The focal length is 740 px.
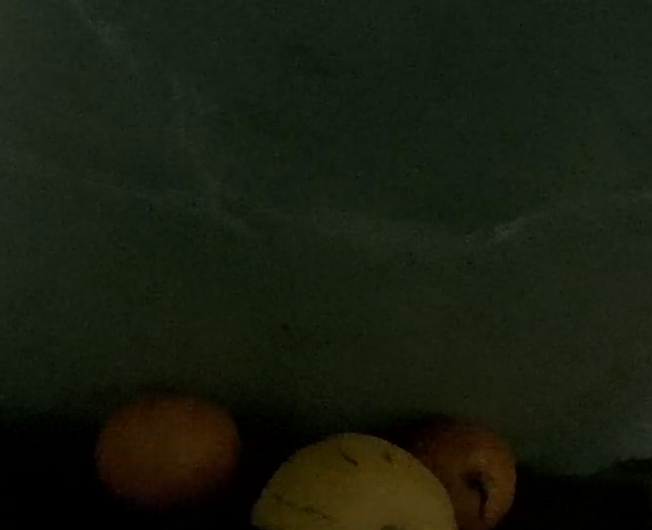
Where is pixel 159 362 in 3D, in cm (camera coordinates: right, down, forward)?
(-3.5, 2.0, 15.0)

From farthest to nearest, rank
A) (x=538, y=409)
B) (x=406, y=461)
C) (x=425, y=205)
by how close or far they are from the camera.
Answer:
(x=538, y=409) > (x=406, y=461) > (x=425, y=205)

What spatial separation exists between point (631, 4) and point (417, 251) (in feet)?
0.19

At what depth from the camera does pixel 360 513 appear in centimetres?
13.2

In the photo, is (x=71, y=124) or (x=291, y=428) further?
(x=291, y=428)

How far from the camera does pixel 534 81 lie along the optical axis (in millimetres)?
100

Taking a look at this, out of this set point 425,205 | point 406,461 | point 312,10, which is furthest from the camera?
point 406,461

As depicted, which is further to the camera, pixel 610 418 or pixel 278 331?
pixel 610 418

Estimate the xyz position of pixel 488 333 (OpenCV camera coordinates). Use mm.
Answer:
(33, 13, 145)

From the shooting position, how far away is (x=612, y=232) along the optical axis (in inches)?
4.82

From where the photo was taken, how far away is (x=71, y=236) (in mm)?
121

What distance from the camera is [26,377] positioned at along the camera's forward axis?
153 mm

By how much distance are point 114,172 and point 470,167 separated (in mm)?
55

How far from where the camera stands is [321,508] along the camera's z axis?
0.432 feet

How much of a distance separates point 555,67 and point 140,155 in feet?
0.20

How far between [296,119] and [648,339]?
9.1 centimetres

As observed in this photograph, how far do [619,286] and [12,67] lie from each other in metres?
0.11

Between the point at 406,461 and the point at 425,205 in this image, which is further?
the point at 406,461

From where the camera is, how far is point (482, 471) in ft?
0.53

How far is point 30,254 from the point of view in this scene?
124mm

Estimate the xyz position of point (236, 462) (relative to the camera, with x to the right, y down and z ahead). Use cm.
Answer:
(-2.0, 4.3, 15.6)

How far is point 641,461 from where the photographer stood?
19.0 centimetres
